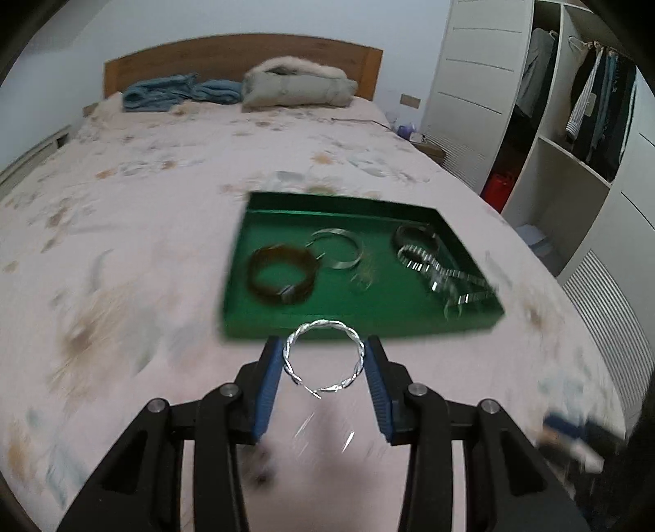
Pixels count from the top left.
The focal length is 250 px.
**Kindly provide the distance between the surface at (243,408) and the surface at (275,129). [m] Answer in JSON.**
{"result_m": 0.870}

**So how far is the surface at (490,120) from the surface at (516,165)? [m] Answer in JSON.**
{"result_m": 0.311}

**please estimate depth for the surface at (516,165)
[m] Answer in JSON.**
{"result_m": 1.059}

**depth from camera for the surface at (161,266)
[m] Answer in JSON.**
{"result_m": 0.244}

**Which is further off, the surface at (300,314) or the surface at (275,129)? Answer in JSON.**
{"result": "surface at (275,129)"}

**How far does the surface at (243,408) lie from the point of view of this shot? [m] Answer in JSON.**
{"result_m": 0.074}

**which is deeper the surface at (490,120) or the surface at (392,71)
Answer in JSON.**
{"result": "surface at (392,71)"}

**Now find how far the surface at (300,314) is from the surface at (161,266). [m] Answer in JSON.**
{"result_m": 0.171}

